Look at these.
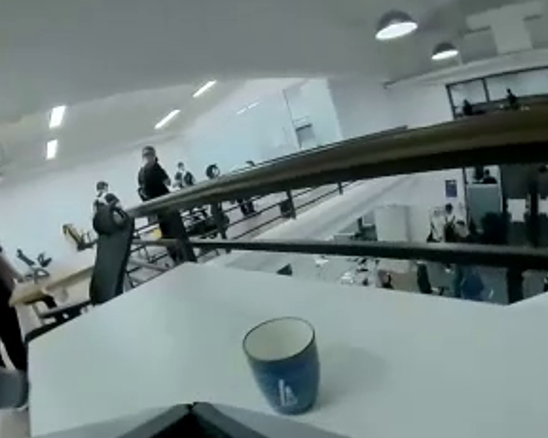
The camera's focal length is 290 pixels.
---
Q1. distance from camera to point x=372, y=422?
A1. 252 mm

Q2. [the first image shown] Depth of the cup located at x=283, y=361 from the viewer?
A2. 253 mm

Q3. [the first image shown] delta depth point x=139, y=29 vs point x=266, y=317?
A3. 1838 mm

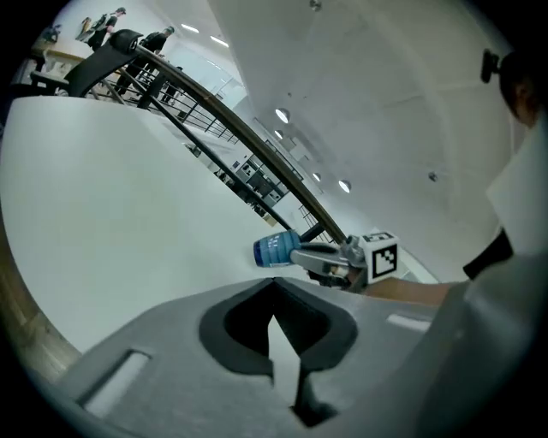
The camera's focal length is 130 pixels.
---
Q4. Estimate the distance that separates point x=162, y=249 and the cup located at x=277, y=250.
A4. 207 mm

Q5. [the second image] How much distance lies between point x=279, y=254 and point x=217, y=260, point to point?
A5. 131 mm

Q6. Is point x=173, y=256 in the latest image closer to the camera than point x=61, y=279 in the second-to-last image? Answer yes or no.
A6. yes

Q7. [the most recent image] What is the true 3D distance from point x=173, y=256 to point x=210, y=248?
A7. 87 mm

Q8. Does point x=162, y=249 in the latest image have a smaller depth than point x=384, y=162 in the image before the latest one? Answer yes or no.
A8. yes

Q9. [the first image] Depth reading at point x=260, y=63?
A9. 3607 mm

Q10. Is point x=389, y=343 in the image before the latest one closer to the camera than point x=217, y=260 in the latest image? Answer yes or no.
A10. no

